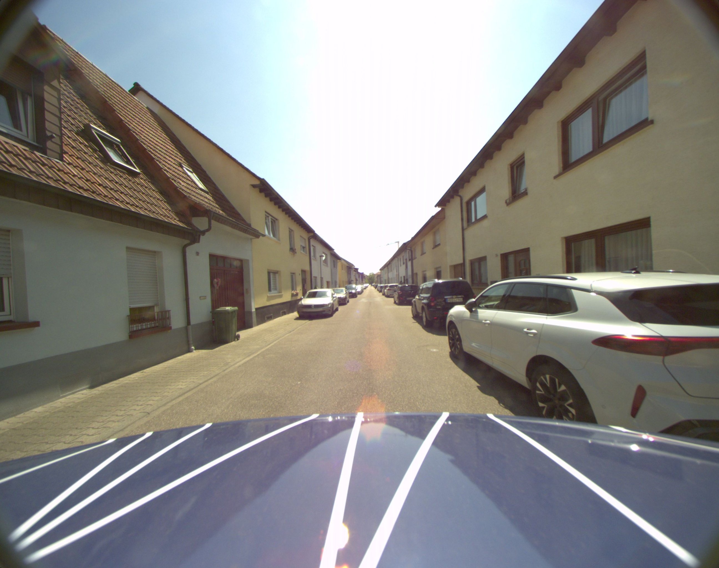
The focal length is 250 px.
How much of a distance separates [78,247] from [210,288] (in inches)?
157

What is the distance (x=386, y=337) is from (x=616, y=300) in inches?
236

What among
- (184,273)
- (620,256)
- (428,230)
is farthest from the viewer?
(428,230)

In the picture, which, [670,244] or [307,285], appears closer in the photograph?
[670,244]

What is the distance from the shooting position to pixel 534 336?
8.88ft

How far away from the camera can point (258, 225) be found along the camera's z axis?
11.4 m

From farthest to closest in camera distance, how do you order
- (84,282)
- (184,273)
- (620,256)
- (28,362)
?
(184,273), (620,256), (84,282), (28,362)

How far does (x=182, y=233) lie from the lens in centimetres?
611

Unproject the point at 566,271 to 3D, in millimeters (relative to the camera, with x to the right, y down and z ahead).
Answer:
(5049, -365, 6217)

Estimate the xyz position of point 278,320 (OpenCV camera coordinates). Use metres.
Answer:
(-4.37, 1.76, 13.30)

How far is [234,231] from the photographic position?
853 cm

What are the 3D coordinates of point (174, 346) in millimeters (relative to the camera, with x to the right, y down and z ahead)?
(-4616, 1481, 6267)

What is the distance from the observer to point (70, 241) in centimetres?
421

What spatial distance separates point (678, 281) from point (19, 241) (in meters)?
9.82

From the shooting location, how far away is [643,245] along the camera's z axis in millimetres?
4888

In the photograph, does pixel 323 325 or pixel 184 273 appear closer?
pixel 184 273

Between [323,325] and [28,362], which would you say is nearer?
[28,362]

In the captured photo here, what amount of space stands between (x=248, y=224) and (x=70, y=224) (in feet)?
21.5

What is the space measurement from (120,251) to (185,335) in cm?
249

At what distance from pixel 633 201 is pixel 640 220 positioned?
0.38 m

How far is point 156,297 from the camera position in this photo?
234 inches

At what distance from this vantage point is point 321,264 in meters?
24.4

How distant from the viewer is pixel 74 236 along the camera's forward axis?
14.1ft
